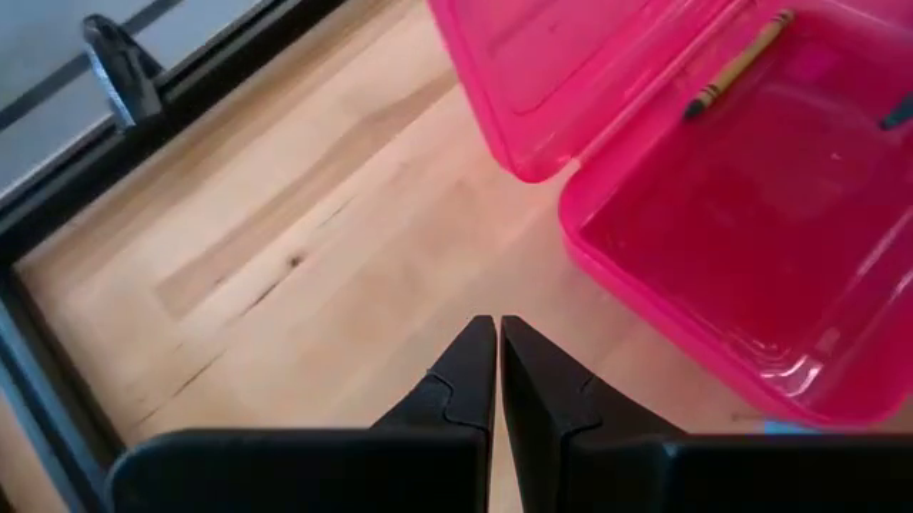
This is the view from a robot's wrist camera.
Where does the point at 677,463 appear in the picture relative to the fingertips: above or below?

Below

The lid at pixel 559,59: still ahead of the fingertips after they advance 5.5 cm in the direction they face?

Yes

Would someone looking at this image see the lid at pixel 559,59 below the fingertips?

No

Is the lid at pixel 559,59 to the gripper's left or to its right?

right

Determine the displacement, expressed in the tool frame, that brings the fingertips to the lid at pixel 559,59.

Right by 3.3 cm, up by 7.0 cm, forward by 12.3 cm

